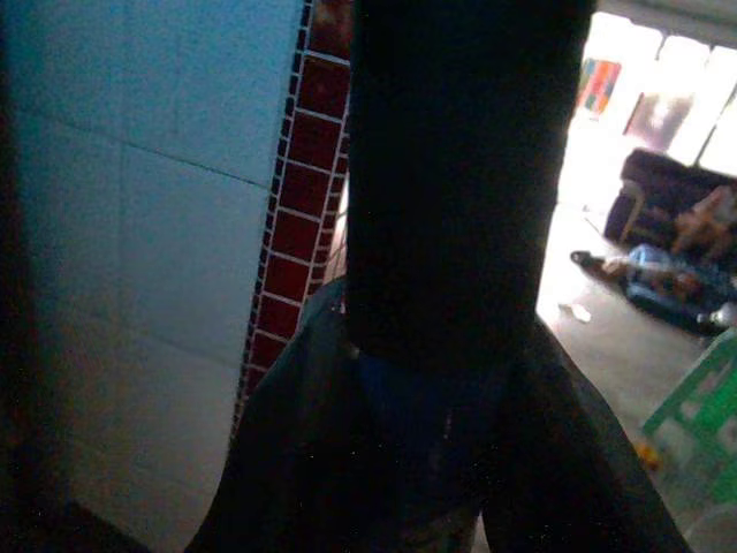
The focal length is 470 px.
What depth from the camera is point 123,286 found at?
0.554 m

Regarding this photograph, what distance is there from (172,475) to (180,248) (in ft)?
1.136

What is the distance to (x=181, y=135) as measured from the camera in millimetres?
461

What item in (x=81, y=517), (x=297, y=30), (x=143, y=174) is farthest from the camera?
(x=81, y=517)

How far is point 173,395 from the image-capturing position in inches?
23.52

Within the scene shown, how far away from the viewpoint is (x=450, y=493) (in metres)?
0.068

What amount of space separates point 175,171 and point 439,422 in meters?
0.479

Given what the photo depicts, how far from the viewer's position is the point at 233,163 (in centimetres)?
45.6

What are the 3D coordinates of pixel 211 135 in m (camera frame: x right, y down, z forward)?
(-0.151, -0.132, 0.452)

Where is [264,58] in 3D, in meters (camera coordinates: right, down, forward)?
(-0.091, -0.187, 0.409)

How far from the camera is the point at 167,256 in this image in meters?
0.521

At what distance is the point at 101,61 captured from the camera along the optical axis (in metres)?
0.453

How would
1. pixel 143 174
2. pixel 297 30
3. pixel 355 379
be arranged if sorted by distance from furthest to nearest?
pixel 143 174 > pixel 297 30 > pixel 355 379

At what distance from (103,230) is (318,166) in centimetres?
28.3

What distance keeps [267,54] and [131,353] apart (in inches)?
15.89

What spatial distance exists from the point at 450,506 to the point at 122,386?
2.145ft

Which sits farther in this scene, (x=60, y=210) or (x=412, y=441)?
(x=60, y=210)

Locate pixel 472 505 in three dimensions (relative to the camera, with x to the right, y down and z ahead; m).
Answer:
(0.016, 0.035, 0.070)

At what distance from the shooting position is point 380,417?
63 mm

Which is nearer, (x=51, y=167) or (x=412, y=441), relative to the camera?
(x=412, y=441)

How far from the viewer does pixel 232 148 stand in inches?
17.75

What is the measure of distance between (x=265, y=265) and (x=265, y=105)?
0.155 metres

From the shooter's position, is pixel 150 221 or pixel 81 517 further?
pixel 81 517
